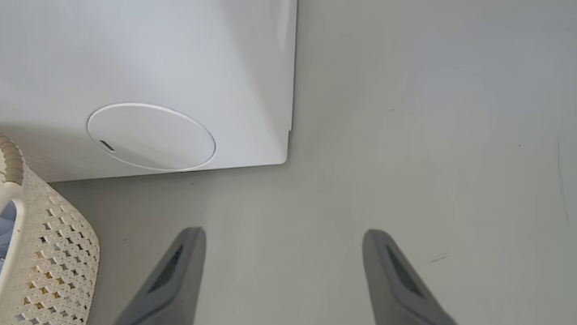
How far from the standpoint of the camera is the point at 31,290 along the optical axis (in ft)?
0.915

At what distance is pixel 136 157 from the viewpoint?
358 mm

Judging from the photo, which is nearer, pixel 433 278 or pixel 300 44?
pixel 433 278

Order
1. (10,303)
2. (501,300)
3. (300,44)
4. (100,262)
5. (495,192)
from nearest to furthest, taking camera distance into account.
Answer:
(10,303), (501,300), (495,192), (100,262), (300,44)

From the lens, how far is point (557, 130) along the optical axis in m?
0.352

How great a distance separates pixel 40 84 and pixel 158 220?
0.174 metres

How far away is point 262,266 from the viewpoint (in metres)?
0.348

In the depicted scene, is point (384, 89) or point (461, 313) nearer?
point (461, 313)

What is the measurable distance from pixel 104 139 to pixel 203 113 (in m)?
0.100

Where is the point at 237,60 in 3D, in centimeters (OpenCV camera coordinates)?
(-3.2, -6.4, 25.0)

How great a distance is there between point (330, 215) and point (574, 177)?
0.202 m

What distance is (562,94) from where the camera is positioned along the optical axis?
1.204 ft

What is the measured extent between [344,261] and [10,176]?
0.869 ft

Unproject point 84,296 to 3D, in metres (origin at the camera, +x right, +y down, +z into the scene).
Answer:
(-0.183, 0.121, 0.342)

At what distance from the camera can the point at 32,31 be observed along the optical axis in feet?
0.751

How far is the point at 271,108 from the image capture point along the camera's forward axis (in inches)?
11.90

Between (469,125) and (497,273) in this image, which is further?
(469,125)

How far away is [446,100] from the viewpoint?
0.389m

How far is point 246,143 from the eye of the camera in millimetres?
333

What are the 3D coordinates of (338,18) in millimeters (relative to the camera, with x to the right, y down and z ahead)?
(58, -167, 469)

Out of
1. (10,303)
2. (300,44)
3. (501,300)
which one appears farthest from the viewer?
(300,44)

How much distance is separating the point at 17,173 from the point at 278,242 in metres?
0.214

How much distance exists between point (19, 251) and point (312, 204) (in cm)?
23.6
